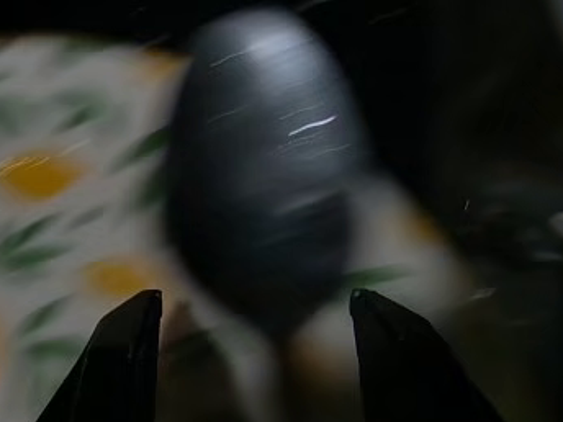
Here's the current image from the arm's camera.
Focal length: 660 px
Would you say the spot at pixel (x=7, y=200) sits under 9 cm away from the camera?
no
